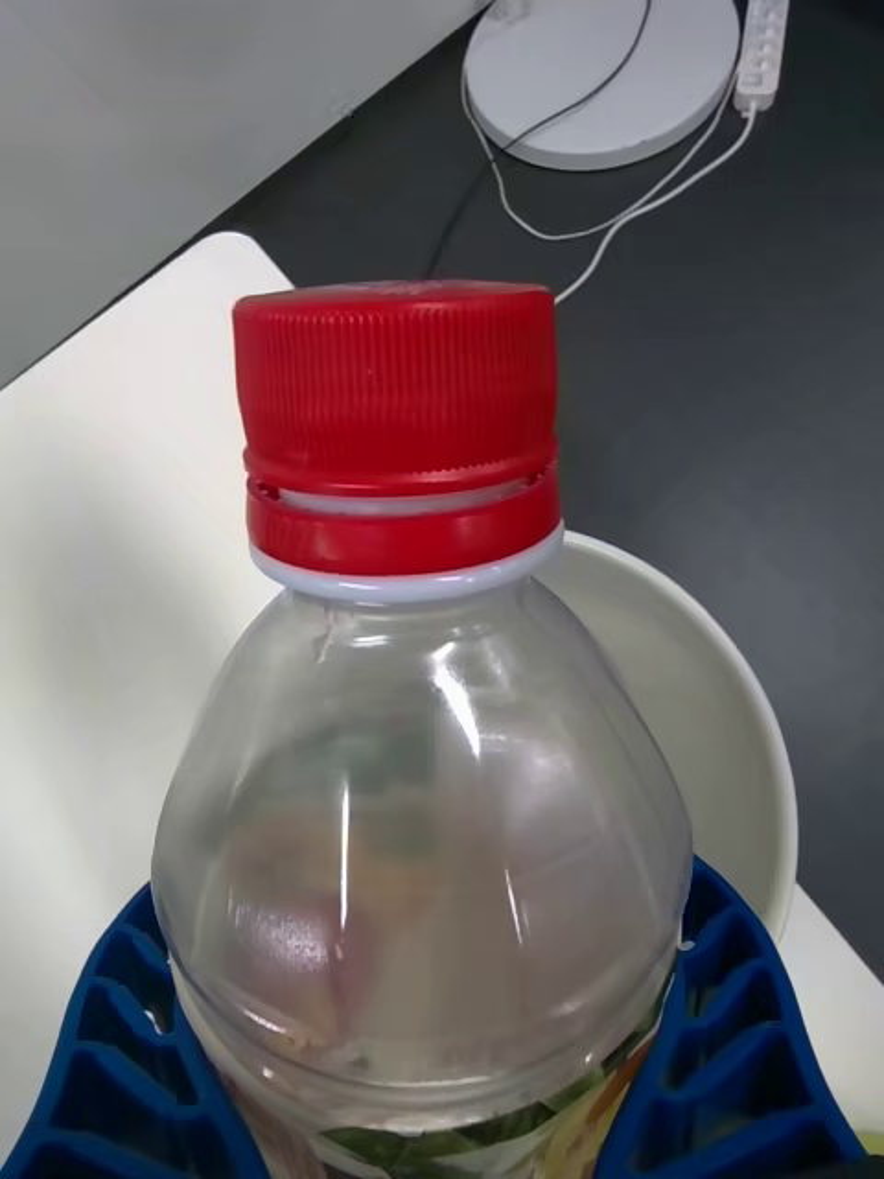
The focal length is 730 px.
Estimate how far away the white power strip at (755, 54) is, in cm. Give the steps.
Actual size ~ 7.8 cm
Edges: (741, 53), (782, 58)
Size in pixels = sqrt((782 - 741)**2 + (58 - 53)**2) = 41 px
Distance from the camera = focal length * actual size / size in pixels = 730 * 7.8 / 41 = 138.9 cm
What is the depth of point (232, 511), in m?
0.575
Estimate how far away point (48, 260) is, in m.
1.479
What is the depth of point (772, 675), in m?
1.131
